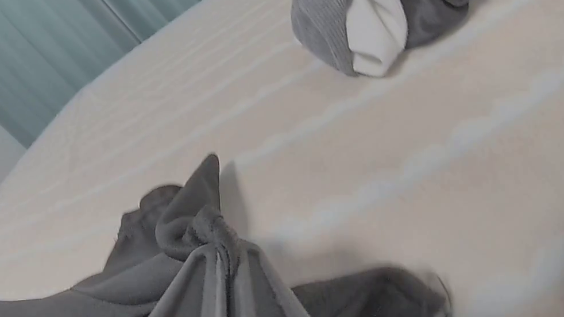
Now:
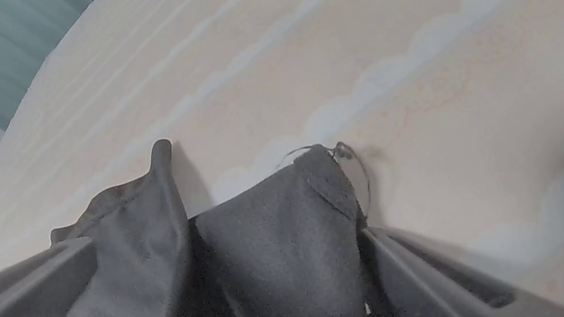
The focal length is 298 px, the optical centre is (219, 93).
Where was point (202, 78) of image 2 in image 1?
[275, 217]
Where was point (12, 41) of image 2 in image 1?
[52, 63]
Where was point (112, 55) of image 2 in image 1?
[157, 127]
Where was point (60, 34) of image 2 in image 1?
[100, 68]
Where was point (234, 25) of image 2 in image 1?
[318, 158]
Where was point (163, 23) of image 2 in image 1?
[224, 115]
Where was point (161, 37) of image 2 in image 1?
[221, 132]
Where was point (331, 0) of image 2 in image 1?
[446, 171]
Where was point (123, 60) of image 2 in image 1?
[170, 139]
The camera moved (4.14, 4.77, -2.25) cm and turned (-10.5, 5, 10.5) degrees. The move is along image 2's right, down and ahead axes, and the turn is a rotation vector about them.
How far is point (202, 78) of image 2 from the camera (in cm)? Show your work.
In image 1: (275, 217)
Lens distortion: too large to triangulate
Depth: about 21.2 cm
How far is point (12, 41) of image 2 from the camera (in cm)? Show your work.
In image 1: (52, 63)
Lens distortion: too large to triangulate
Depth: about 171.2 cm
